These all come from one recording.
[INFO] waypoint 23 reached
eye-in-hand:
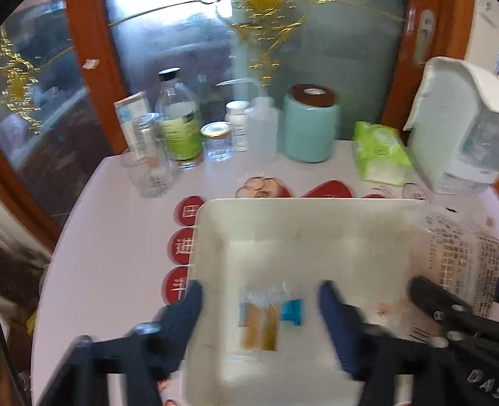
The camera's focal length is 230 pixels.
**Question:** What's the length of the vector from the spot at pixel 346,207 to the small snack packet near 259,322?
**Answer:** ~0.181 meters

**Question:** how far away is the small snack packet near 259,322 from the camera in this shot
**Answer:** ~0.252 meters

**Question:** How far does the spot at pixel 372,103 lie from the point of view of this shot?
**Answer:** ~0.459 meters

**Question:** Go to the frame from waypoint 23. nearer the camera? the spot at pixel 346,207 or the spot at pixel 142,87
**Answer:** the spot at pixel 346,207

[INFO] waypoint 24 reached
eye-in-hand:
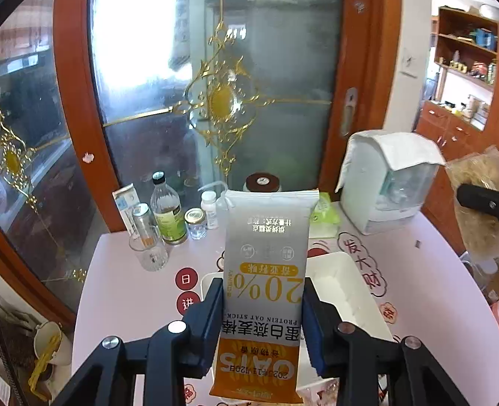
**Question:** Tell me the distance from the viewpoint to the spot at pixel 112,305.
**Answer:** ~0.433 meters

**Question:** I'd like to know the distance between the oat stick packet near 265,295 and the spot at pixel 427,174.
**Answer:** ~0.675 meters

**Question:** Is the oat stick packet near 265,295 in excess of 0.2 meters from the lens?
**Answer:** no

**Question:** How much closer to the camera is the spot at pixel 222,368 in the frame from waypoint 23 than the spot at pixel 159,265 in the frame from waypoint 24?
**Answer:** 0.315 meters

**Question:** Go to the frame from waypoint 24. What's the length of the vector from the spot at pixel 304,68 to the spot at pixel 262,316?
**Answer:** ~0.577 meters

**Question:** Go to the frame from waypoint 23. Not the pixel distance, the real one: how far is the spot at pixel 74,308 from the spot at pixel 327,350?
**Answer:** ~0.390 meters

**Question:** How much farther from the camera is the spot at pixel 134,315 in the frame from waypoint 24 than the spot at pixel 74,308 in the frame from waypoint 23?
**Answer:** 0.158 meters

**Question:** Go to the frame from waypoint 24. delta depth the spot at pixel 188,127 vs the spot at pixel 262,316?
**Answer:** ~0.428 meters

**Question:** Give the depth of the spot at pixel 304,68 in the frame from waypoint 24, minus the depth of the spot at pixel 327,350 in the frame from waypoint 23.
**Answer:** 0.275 meters

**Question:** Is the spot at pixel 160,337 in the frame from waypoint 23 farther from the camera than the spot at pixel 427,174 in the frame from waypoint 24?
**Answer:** no

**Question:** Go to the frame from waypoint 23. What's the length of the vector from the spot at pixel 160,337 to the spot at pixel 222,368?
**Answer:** ~0.206 meters

